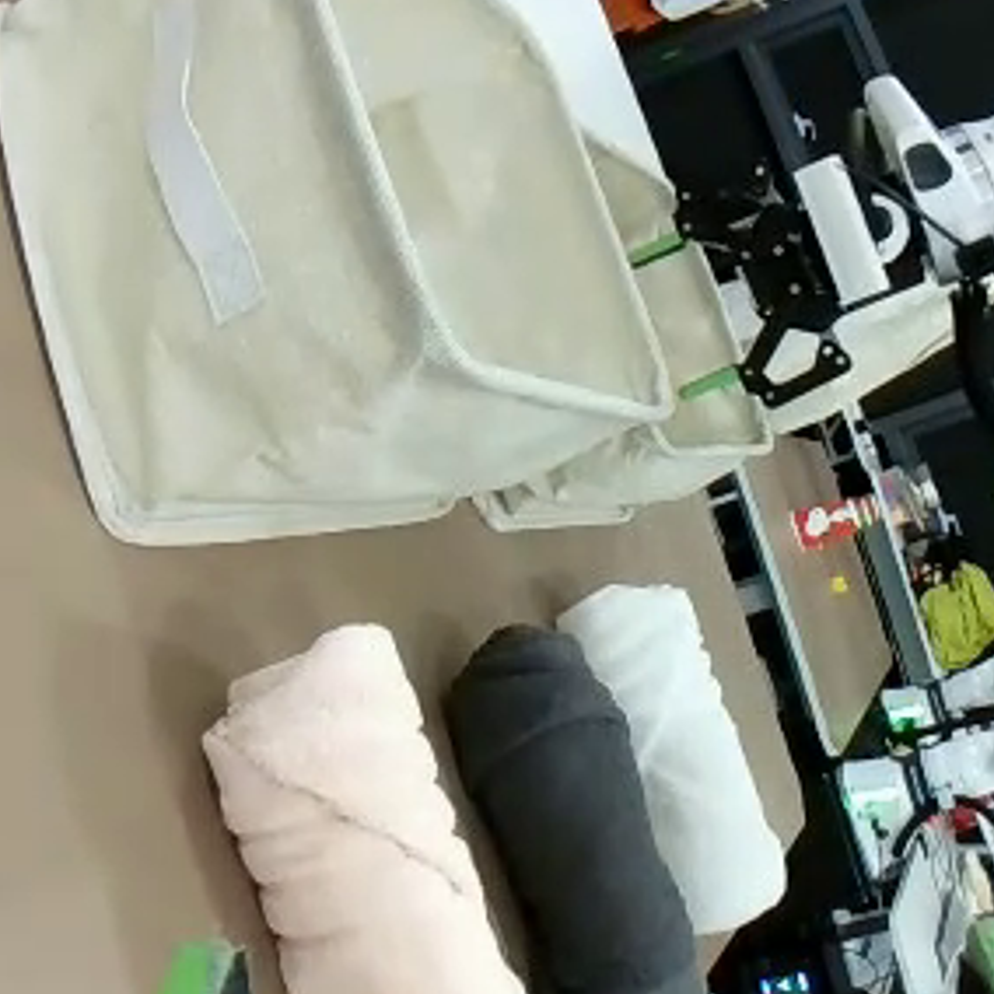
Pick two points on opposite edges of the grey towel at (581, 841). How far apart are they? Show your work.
Real span ~ 6.7 cm
Opposite edges: (506, 866), (646, 821)
Span in the image = sqrt((646 - 506)**2 + (866 - 821)**2) = 147 px
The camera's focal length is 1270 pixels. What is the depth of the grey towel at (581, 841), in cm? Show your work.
Distance from the camera = focal length * real span / span in the image = 1270 * 6.7 / 147 = 57.9 cm
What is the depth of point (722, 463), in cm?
86.2
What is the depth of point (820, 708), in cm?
211.9
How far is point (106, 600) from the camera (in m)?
0.388
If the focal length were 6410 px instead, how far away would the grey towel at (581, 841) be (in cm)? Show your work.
Distance from the camera = focal length * real span / span in the image = 6410 * 6.7 / 147 = 292.2 cm
